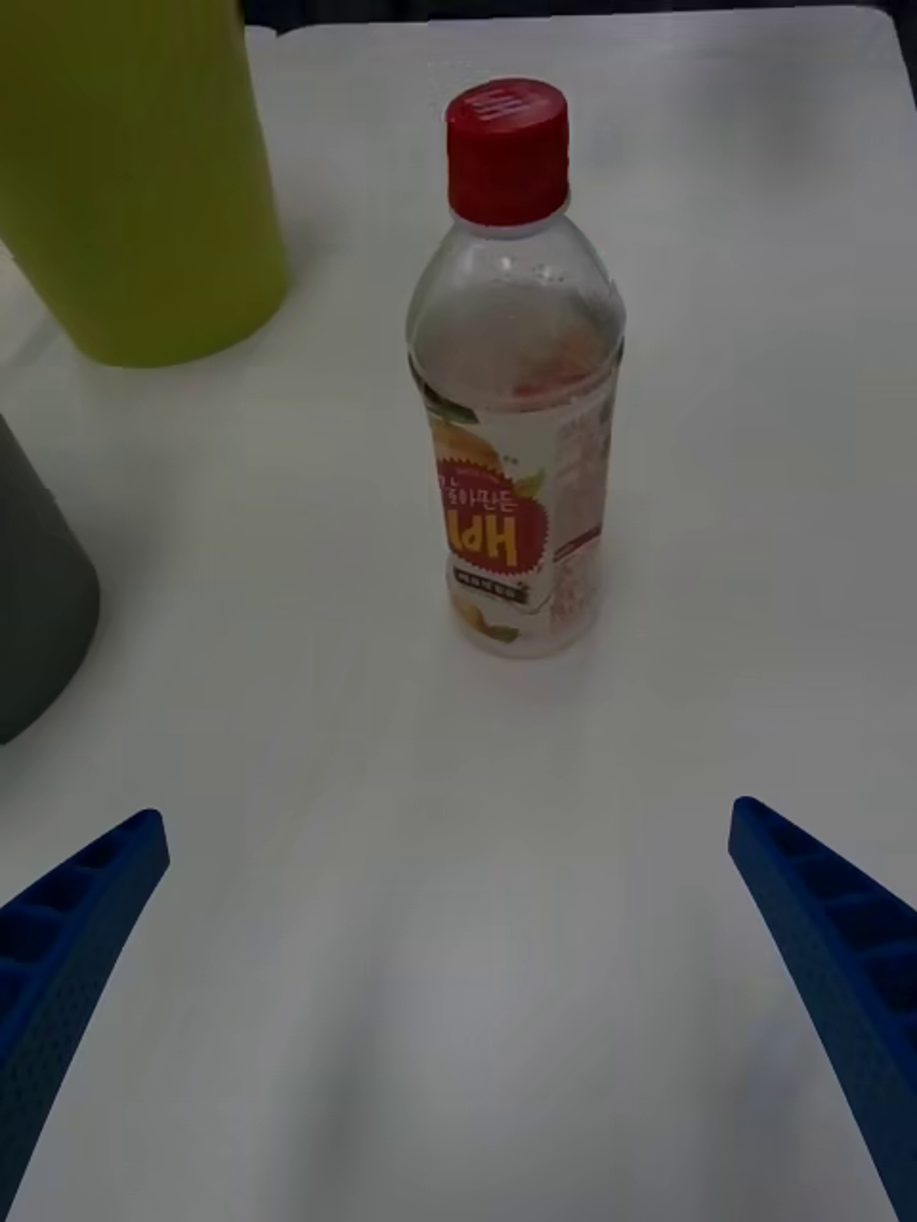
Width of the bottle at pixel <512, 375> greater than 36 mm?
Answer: Yes
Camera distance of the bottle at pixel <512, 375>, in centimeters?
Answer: 21.3 cm
